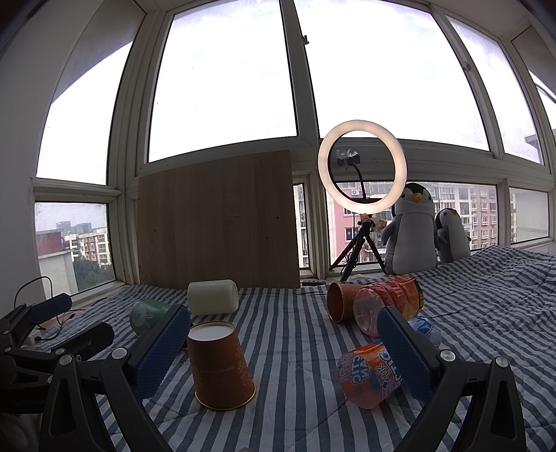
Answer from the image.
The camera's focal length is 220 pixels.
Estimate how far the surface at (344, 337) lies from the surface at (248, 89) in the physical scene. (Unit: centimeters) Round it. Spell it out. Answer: eighty-two centimetres
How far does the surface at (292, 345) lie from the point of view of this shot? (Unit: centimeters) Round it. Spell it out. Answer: thirty centimetres
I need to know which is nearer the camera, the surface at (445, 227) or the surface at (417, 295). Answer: the surface at (417, 295)
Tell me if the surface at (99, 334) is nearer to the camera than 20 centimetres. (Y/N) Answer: Y
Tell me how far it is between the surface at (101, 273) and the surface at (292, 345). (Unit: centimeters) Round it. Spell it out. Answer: seventy-six centimetres
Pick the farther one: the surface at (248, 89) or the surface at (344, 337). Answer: the surface at (248, 89)
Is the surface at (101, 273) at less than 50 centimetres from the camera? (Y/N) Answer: N
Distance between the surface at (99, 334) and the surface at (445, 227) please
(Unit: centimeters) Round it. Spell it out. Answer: eighty-five centimetres
